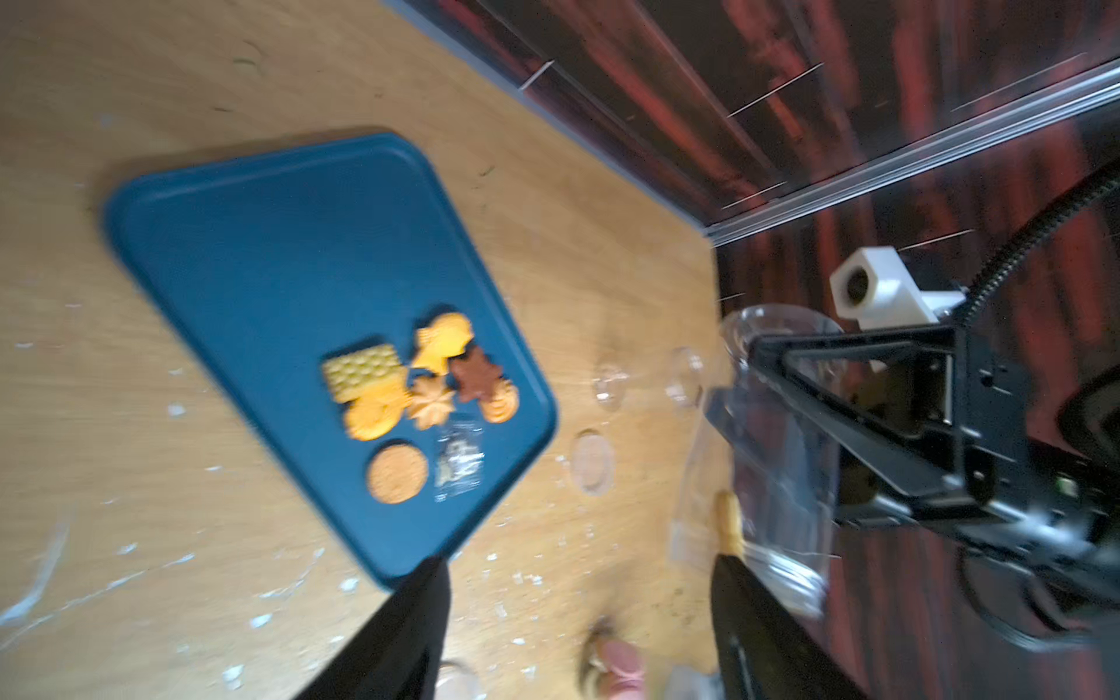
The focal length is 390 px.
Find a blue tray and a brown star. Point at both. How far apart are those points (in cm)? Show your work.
Blue tray: at (297, 254), depth ~ 28.6 cm
Brown star: at (476, 373), depth ~ 36.0 cm
Offset across the image ~ 14.1 cm
Depth offset = 36.0 - 28.6 = 7.4 cm
Total distance = sqrt(offset across the image**2 + depth offset**2) = sqrt(14.1**2 + 7.4**2) = 15.9 cm
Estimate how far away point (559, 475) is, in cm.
44.2
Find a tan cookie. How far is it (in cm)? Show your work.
Location: (394, 479)
Opposite edges: (367, 474), (427, 474)
Apparent size = 427 - 367 = 60 px
Real size ~ 4.5 cm
Distance = focal length * real size / apparent size = 390 * 4.5 / 60 = 29.2 cm
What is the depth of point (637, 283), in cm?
61.5
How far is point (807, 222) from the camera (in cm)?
72.2
